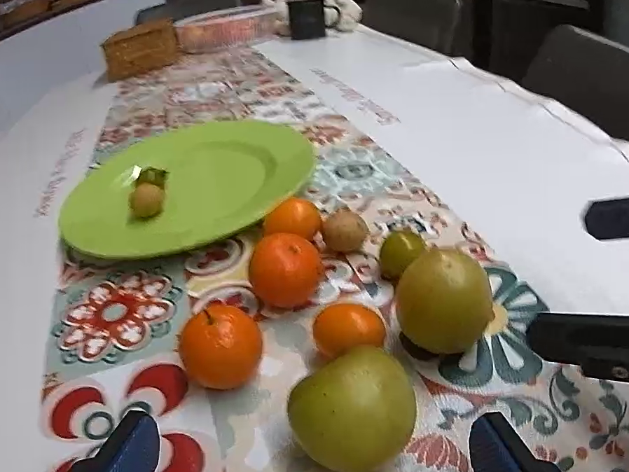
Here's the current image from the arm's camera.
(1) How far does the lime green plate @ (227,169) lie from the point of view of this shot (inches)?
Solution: 14.1 inches.
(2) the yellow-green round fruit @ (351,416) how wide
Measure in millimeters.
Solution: 46 millimeters.
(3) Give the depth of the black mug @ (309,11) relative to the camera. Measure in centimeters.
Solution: 78.1 centimeters.
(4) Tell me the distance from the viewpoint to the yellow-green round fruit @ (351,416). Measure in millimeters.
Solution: 144 millimeters.
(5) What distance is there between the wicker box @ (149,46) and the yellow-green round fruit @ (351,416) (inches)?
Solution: 35.8 inches.
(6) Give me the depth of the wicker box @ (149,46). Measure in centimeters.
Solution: 74.9 centimeters.
